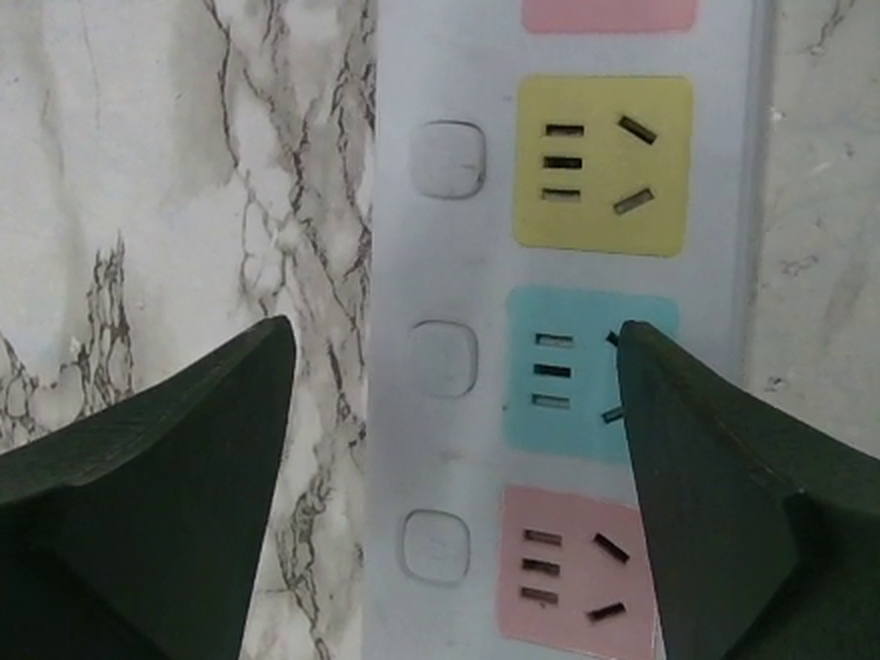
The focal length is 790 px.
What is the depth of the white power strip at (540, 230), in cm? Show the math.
Physical size ≈ 7.9 cm
Endpoints: (374, 226), (756, 236)
Size in the image = √((756 - 374)² + (236 - 226)²) = 382 px
Depth = focal length · physical size / size in the image = 790 · 7.9 / 382 = 16.3 cm
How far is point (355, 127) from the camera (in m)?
0.201
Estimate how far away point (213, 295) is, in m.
0.219
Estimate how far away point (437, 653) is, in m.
0.178
